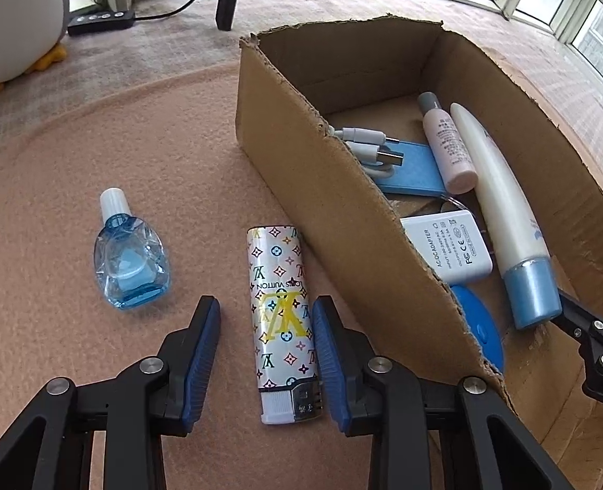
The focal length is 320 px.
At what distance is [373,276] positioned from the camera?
0.103 m

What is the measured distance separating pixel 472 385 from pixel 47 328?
0.155 meters

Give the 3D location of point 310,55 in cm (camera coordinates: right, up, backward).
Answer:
(0.7, 9.2, -13.8)

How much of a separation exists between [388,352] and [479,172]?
0.106 meters

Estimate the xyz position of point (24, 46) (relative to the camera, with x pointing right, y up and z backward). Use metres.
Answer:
(-0.205, 0.147, -0.136)

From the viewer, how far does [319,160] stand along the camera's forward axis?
0.327ft

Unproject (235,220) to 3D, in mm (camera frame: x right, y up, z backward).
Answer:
(-30, 11, -144)

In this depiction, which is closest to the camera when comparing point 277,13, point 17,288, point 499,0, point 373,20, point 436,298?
point 436,298

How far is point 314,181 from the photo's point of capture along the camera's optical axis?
0.109 m

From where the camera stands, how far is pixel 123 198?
127 mm

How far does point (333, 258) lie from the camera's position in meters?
0.126

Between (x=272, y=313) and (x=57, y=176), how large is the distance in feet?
0.440

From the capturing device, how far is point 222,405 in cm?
10.9

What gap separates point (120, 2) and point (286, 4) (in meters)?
0.172

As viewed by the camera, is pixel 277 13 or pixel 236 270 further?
pixel 277 13

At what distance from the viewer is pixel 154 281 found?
0.360 ft

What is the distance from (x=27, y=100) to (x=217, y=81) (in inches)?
5.82

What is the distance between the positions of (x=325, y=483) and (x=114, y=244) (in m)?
0.127

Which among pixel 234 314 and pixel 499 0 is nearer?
pixel 234 314

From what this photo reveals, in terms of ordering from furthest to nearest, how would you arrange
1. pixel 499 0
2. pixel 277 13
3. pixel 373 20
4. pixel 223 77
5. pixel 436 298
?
pixel 499 0 → pixel 277 13 → pixel 223 77 → pixel 373 20 → pixel 436 298

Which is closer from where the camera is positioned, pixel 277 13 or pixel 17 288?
pixel 17 288

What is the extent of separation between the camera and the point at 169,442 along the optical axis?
0.098 meters

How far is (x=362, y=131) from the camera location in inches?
5.48
